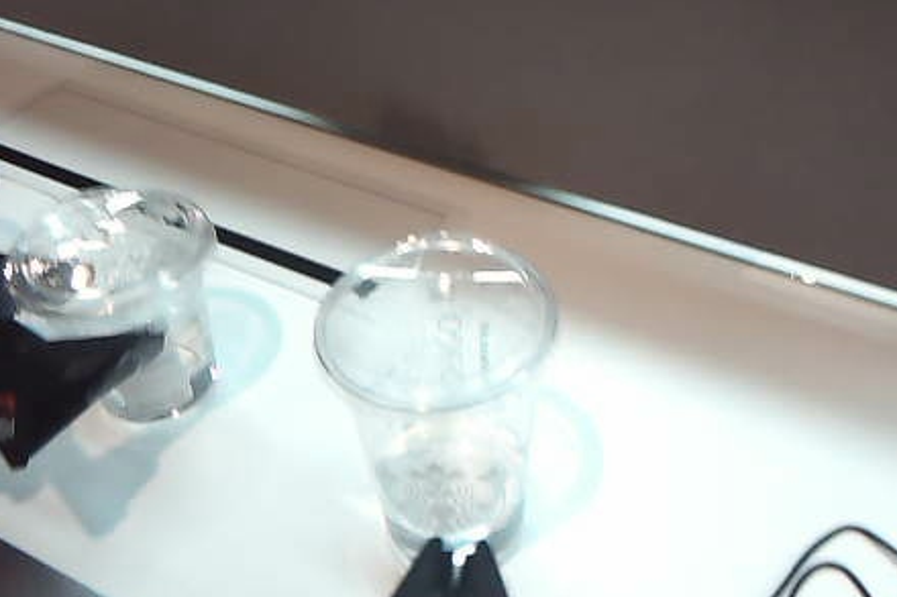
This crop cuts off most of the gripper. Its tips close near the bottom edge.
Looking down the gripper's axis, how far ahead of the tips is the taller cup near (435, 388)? Approx. 19.4cm.
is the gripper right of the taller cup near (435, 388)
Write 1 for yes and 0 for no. 1
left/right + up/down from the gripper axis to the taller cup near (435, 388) Left: 3.7cm, down: 14.9cm.
